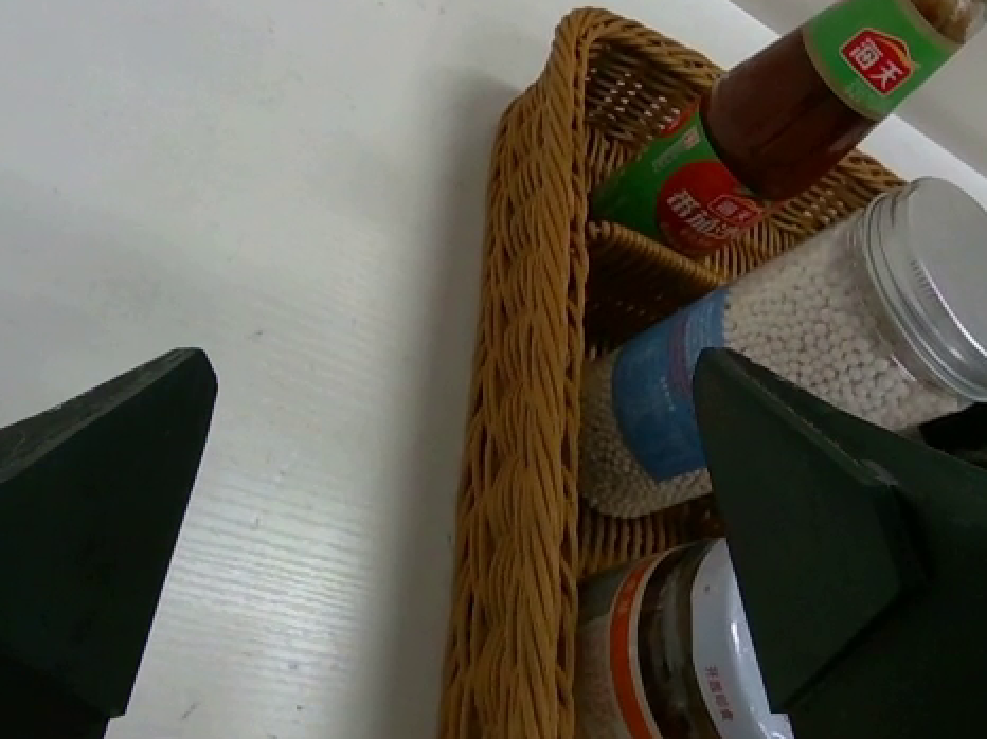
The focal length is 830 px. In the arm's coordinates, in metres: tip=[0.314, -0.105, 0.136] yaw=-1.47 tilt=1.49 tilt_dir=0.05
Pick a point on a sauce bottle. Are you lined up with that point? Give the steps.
Sauce bottle: at (791, 111)
Where the gripper would land, going straight down: (231, 538)
Offset right in the image ~ 0.128 m
Offset up in the image ~ 0.131 m
Image right, in the arm's axes = (cos(yaw), sin(yaw)) = (cos(-1.47), sin(-1.47)) = (0.101, -0.995)
Image up, in the arm's axes = (-sin(yaw), cos(yaw)) = (0.995, 0.101)
Move = offset right * image right + offset up * image up = 0.128 * (0.101, -0.995) + 0.131 * (0.995, 0.101) = (0.143, -0.114) m
New position = tip + move = (0.314, -0.105) + (0.143, -0.114) = (0.457, -0.219) m
Distance to move = sqrt(0.143**2 + (-0.114)**2) = 0.183 m
Lined up (within 0.02 m)? 0.183 >= 0.02, so no
